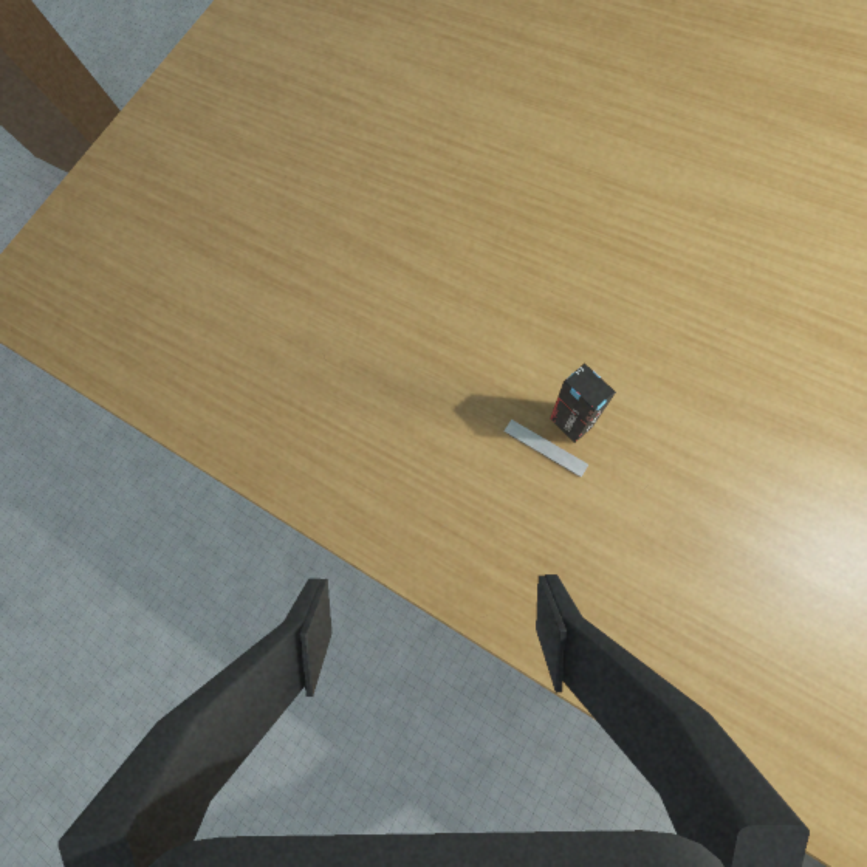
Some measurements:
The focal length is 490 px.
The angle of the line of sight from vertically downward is 17 degrees.
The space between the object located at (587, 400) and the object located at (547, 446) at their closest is 0.01 meters.
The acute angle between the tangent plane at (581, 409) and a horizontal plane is 89 degrees.
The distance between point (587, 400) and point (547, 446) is 0.09 meters.
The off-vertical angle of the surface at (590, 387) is 90 degrees.
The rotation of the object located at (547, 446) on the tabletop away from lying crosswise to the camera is 34 degrees.
